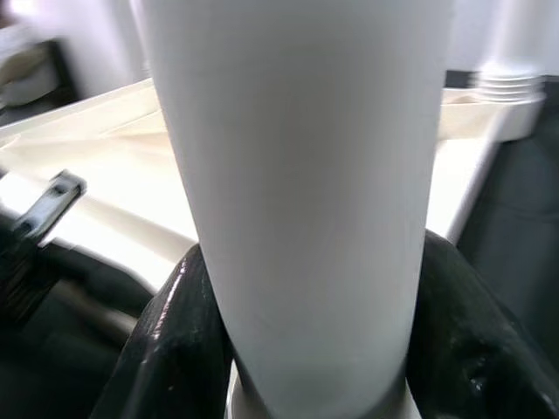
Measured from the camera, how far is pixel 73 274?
0.17 m

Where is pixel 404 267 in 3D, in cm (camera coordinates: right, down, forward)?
(1.9, 0.9, 5.4)

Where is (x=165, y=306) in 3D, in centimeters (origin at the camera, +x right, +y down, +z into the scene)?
(-2.0, 1.7, 6.1)

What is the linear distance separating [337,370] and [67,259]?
6.19 inches

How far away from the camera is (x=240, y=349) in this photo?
2.42 inches

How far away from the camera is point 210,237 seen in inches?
2.13

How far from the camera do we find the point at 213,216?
0.173 feet

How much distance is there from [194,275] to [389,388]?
1.59 inches

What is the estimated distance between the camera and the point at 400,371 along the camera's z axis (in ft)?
0.21

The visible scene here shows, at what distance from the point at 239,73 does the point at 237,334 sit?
0.04 m

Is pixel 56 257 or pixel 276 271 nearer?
pixel 276 271

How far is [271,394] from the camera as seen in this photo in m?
0.06

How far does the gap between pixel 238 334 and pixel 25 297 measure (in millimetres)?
150

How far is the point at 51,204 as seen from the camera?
0.530 feet

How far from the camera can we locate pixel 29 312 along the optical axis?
0.538 feet

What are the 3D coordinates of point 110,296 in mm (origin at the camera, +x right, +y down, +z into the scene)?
(-83, 44, 173)

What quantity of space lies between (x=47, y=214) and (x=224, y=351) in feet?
0.45

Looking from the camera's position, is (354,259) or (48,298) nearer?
(354,259)

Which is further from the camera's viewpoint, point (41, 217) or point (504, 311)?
point (41, 217)

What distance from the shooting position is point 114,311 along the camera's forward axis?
0.575ft
